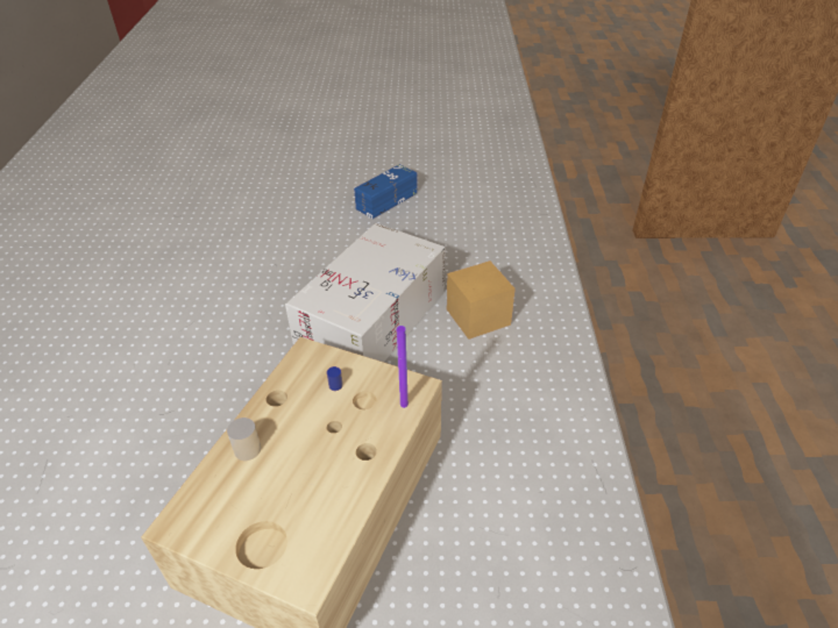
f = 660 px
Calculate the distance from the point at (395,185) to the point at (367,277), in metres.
0.162
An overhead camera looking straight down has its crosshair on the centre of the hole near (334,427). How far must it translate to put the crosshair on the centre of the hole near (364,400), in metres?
0.024
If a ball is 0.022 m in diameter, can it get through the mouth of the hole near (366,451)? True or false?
False
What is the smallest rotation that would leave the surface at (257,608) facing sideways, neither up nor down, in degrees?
0
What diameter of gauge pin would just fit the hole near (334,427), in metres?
0.009
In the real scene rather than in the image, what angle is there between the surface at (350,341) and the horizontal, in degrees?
90
